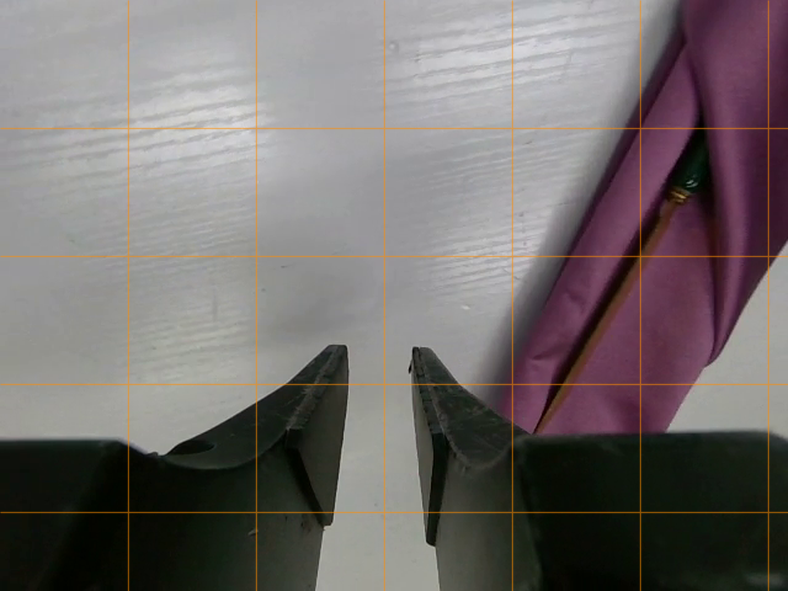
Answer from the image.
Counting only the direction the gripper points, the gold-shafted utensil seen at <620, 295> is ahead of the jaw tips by 39 millimeters.
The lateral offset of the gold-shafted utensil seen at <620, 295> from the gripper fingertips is 94 millimeters to the right.
